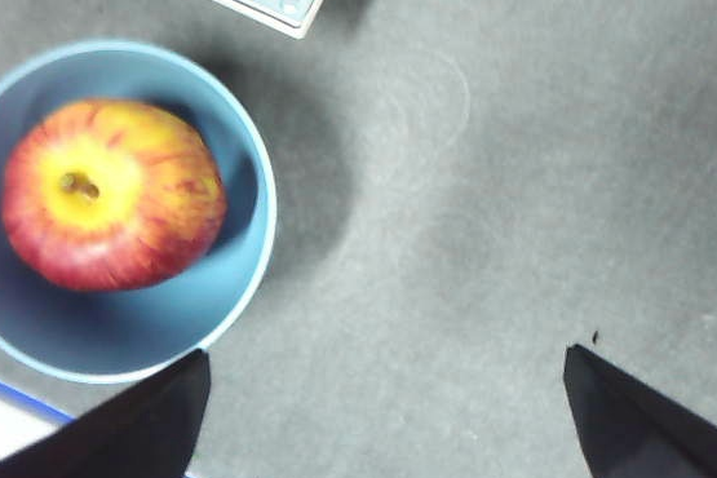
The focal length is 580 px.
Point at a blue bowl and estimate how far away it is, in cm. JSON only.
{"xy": [74, 336], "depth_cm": 22.4}
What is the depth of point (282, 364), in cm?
25.9
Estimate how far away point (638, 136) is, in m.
0.260
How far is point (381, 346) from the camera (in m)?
0.258
